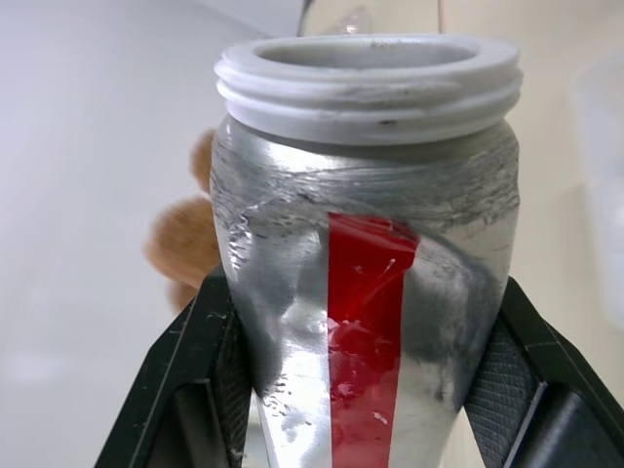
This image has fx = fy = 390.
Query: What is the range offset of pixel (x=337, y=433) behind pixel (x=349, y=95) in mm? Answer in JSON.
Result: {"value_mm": 22}
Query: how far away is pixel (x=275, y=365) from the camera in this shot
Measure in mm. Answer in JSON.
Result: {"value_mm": 69}
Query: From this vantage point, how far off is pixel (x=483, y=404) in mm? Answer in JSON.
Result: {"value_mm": 72}
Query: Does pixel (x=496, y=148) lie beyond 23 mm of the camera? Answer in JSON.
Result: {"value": true}
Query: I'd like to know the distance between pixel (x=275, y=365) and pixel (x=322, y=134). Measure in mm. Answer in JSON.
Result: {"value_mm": 41}
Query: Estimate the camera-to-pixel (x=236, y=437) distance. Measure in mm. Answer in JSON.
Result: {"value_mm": 73}
